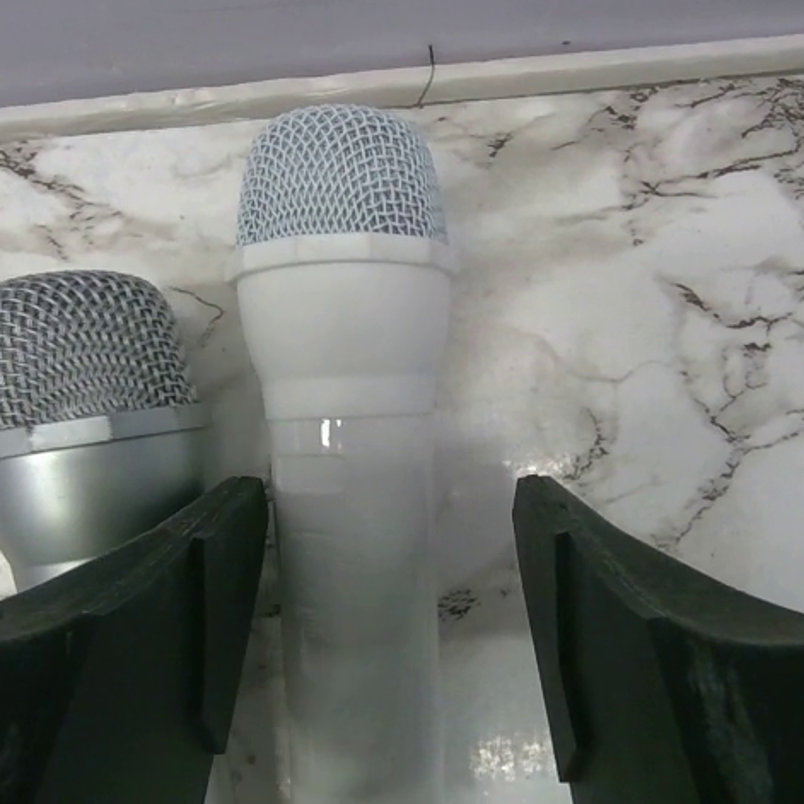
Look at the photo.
Q: Right or left: which way to slide the gripper toward the silver microphone located at (x=81, y=417)?
a) right
b) left
A: b)
Q: you're the gripper. is the white microphone located at (x=342, y=267) less than 0.8 in from your fingertips?
a) Yes
b) No
A: b)
